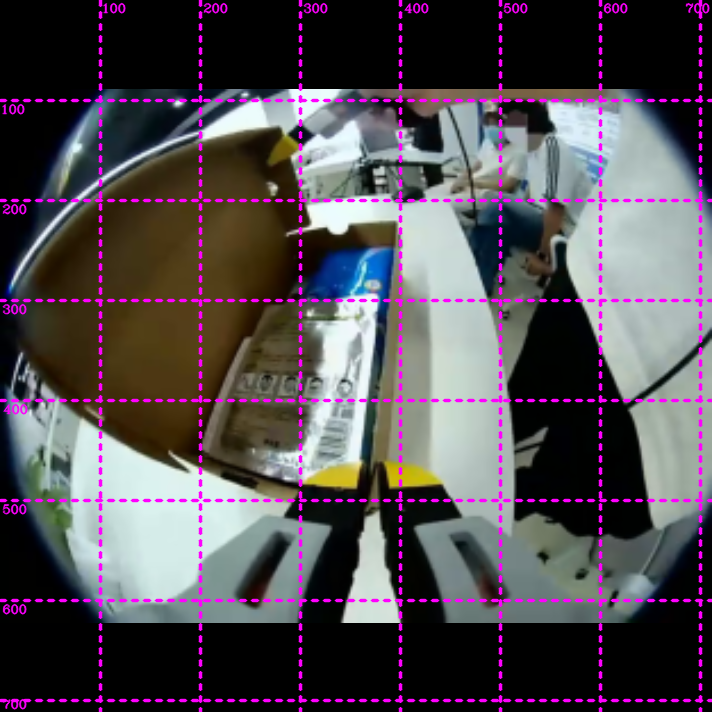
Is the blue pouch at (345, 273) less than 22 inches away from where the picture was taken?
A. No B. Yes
B
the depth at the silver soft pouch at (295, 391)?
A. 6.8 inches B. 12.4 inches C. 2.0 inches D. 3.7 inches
A
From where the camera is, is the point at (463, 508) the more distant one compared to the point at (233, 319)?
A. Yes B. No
B
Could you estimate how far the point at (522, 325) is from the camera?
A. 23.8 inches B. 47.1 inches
B
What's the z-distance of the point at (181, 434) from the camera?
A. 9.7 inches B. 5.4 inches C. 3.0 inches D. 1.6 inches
B
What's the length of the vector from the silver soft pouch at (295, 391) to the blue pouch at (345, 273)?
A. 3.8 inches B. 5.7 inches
B
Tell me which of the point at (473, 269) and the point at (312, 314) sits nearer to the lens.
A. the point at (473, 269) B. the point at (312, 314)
B
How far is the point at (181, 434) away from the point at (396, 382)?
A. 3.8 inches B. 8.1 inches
B
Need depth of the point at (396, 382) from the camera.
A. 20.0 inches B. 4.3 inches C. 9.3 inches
C
